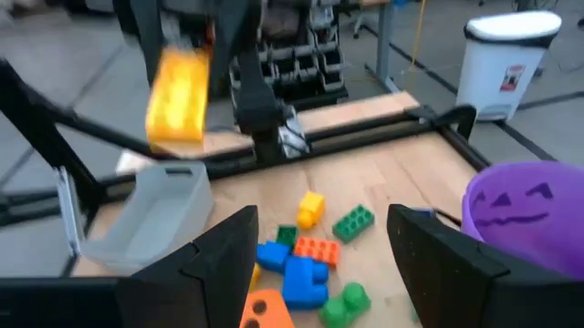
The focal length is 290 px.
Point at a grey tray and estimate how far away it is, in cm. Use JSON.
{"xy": [161, 214], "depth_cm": 54.6}
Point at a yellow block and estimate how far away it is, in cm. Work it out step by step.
Pixel: (179, 97)
Opposite edges: (150, 97), (207, 101)
Apparent size = √((207 - 150)² + (101 - 97)²) = 57 px
Real size ≈ 3.2 cm
Depth = focal length · real size / apparent size = 290 · 3.2 / 57 = 16.3 cm
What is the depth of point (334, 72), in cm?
224.7
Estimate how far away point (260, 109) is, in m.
0.53
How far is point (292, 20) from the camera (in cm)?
25.1
